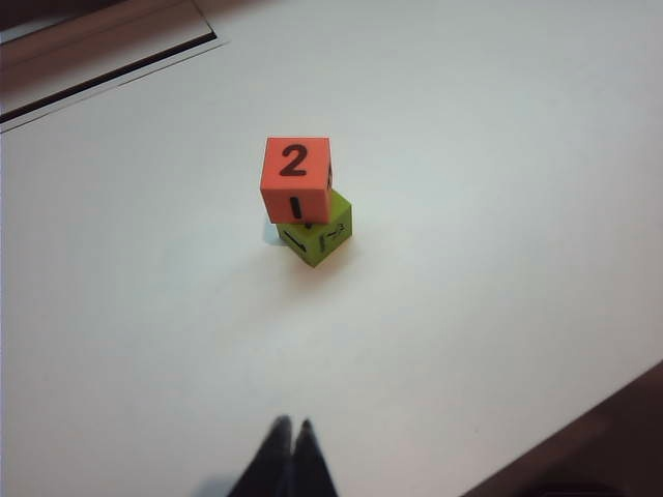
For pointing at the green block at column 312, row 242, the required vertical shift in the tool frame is down.
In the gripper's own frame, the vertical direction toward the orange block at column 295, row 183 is down.
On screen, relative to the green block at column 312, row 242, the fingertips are lower.
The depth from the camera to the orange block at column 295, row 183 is 360 mm.
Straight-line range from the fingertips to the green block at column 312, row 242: 311 mm.
